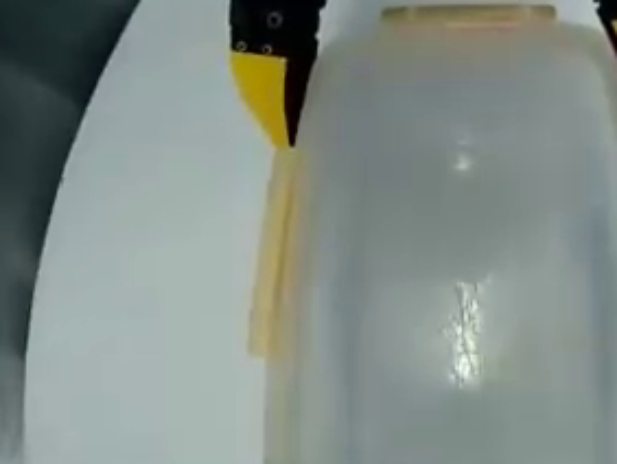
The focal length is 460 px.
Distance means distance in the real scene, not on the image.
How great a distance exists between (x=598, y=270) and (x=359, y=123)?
0.104 meters

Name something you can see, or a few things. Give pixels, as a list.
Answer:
- clear plastic food container (471, 307)

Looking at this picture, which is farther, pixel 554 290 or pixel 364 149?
pixel 364 149

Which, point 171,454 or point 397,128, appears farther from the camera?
point 171,454

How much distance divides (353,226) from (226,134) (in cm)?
12.1

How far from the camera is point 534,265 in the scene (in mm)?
135

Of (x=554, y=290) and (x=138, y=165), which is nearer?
(x=554, y=290)

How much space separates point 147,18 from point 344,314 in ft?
1.082

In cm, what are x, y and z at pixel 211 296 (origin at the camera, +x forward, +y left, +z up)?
(21.8, 4.8, -2.9)

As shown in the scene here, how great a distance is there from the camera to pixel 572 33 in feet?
0.488

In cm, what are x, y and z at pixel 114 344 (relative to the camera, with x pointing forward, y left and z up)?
(23.2, 10.9, -5.5)

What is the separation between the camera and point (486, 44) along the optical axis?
16.0 cm

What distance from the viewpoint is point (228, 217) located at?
9.11 inches

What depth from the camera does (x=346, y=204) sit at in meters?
0.170

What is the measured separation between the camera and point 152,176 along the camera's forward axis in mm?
265

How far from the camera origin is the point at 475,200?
15.1cm

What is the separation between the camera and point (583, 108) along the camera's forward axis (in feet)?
0.467

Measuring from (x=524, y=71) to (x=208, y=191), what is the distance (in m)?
0.163
